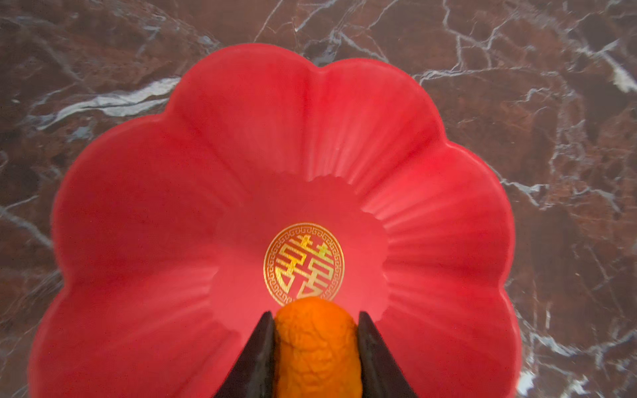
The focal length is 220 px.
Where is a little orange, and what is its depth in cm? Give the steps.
Position in the image: (317, 361)
Endpoints: (275, 347), (357, 347)
Span in pixels = 357 − 275 = 82 px
Actual span ≈ 2.8 cm
Distance from the camera = focal length × actual span / span in pixels = 220 × 2.8 / 82 = 7.5 cm
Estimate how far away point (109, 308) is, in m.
0.116
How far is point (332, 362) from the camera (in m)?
0.073
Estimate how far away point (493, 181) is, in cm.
13.8
